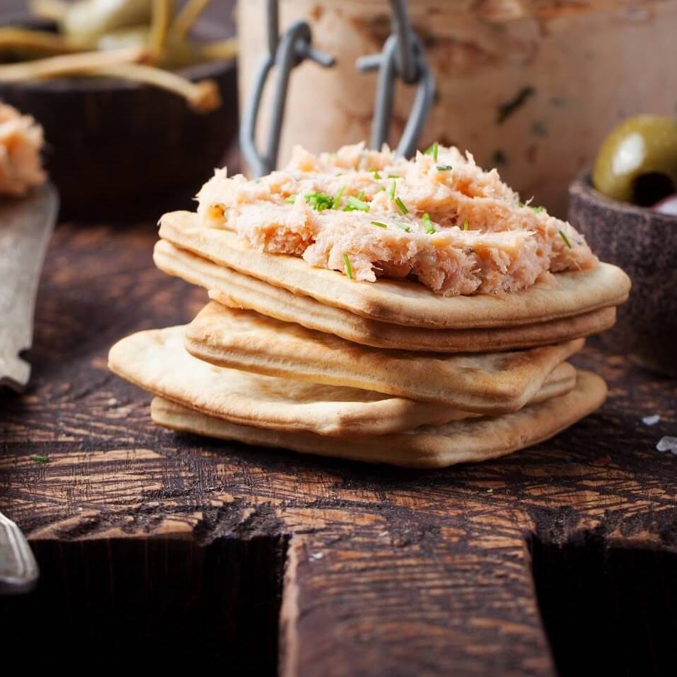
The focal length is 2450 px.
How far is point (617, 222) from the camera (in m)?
0.41
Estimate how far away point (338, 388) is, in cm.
37.9
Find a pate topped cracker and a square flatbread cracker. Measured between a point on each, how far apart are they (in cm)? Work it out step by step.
Pate topped cracker: at (397, 220), depth: about 37.8 cm
Square flatbread cracker: at (401, 292), depth: about 36.7 cm
Offset across the image: about 1.1 cm
Depth offset = 37.8 - 36.7 = 1.1 cm
Total distance = sqrt(offset across the image^2 + depth offset^2) = sqrt(1.1^2 + 1.1^2) = 1.6 cm
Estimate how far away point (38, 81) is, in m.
0.50
